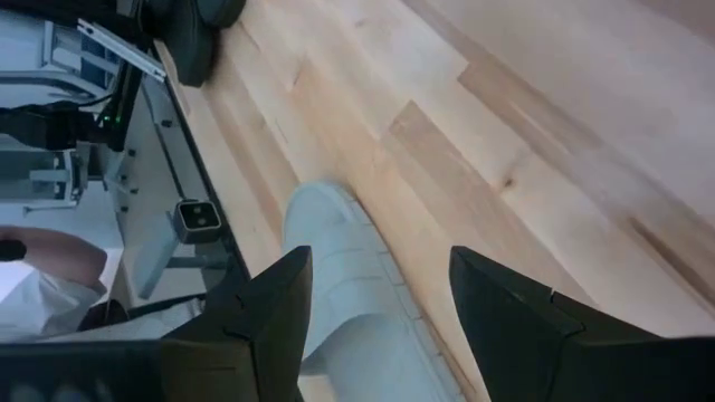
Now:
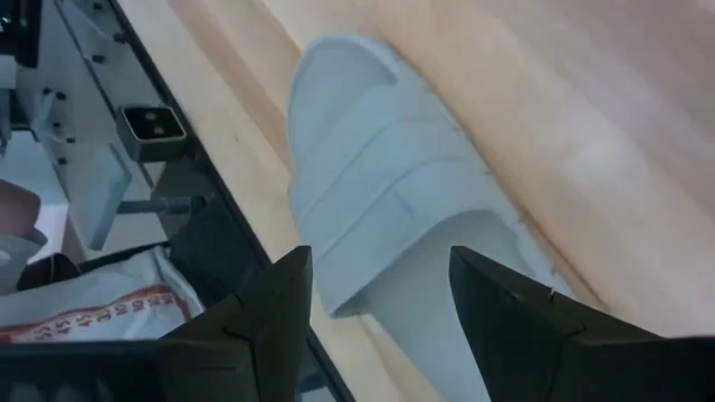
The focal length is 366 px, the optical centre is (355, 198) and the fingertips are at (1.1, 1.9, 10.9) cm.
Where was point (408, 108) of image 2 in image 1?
[348, 242]
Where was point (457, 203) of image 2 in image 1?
[367, 307]
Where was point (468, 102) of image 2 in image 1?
[393, 234]
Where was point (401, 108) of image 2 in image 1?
[344, 242]
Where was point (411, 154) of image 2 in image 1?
[342, 272]
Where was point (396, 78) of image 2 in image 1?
[345, 219]
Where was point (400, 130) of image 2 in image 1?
[340, 257]
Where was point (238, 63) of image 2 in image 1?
[260, 180]
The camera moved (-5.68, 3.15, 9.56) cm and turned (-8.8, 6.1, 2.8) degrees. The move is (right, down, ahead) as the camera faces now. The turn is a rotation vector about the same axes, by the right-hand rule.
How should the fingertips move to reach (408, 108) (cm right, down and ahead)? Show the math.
Match in image 1: (348, 242)
Lens distortion: small
Without the rotation = (348, 242) rotated by (8.8, -6.1, -2.8) degrees = (310, 187)
Parallax in x = 310 - 408 = -98 px
Pixels from centre = 310 - 355 = -45 px
Depth = (focal length × move right - pixels from centre × move ahead) / parallax = (366 × (-5.68) - (-45) × 9.56) / (-98) = (-2078.88 - (-430.2)) / (-98) = -1648.68 / (-98) = 16.8 cm
Right of the camera = (x - centre x) × depth / focal length = (408 - 355) × 16.8 / 366 = 2.4 cm
Down from the camera = (y - centre y) × depth / focal length = (108 - 198) × 16.8 / 366 = -4.1 cm
Offset = (right, down, depth) - fingertips = (2.4, -4.1, 16.8) - (1.1, 1.9, 10.9) = (1.3, -6.0, 5.9) cm
If I closed now, would that point be between the fingertips? no
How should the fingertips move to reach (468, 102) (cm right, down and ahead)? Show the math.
Match in image 1: (393, 234)
Lens distortion: small
Without the rotation = (393, 234) rotated by (8.8, -6.1, -2.8) degrees = (354, 177)
Parallax in x = 354 - 468 = -114 px
Pixels from centre = 354 - 355 = -1 px
Depth = (focal length × move right - pixels from centre × move ahead) / parallax = (366 × (-5.68) - (-1) × 9.56) / (-114) = (-2078.88 - (-9.56)) / (-114) = -2069.32 / (-114) = 18.2 cm
Right of the camera = (x - centre x) × depth / focal length = (468 - 355) × 18.2 / 366 = 5.6 cm
Down from the camera = (y - centre y) × depth / focal length = (102 - 198) × 18.2 / 366 = -4.8 cm
Offset = (right, down, depth) - fingertips = (5.6, -4.8, 18.2) - (1.1, 1.9, 10.9) = (4.5, -6.7, 7.3) cm
If I closed now, would that point be between the fingertips? no
